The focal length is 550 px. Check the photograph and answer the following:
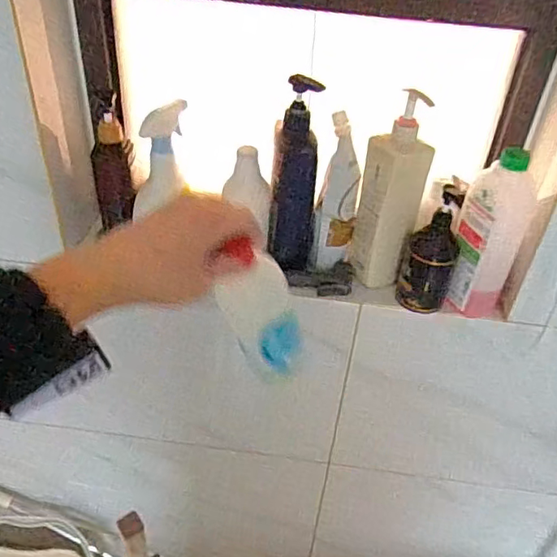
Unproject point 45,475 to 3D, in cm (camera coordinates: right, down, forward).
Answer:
(-52.4, 44.4, 124.2)

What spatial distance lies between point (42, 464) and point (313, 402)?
24.73 inches

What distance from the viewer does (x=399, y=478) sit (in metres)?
1.283

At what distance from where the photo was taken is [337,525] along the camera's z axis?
130.1 cm

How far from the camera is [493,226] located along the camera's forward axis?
2.296 feet

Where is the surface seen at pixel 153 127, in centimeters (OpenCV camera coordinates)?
(-17.0, -20.6, 75.2)

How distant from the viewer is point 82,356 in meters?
0.370

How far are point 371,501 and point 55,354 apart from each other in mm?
1115

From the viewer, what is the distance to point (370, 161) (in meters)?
0.743

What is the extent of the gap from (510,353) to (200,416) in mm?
704

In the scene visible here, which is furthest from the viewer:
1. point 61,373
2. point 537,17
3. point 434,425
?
point 434,425

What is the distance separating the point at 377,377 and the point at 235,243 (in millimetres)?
891

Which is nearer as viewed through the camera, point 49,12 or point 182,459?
point 49,12

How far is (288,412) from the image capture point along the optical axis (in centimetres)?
130.9

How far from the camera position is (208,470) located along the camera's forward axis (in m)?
1.307

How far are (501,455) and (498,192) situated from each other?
0.702m

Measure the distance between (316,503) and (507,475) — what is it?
42.0cm

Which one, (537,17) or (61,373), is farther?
(537,17)

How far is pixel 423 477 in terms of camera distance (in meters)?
1.266

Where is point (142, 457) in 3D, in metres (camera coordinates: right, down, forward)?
(-0.322, 0.424, 1.303)

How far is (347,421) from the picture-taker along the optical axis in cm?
129.8

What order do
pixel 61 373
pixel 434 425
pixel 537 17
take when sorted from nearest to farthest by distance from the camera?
pixel 61 373 < pixel 537 17 < pixel 434 425
